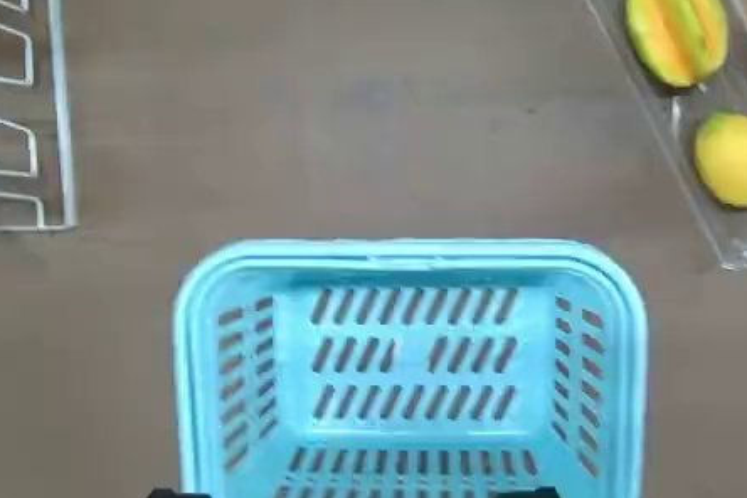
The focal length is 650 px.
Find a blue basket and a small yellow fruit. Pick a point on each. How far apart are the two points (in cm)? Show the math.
Blue basket: pixel (217, 391), depth ≈ 48.2 cm
Small yellow fruit: pixel (739, 160), depth ≈ 53.4 cm
Gap in the image plane ≈ 45.4 cm
Depth gap = 53.4 - 48.2 = 5.2 cm
Total distance = √(gap in the image plane² + depth gap²) = √(45.4² + 5.2²) = 45.7 cm
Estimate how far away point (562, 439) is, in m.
0.574
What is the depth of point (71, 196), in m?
0.623
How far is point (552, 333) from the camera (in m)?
0.602
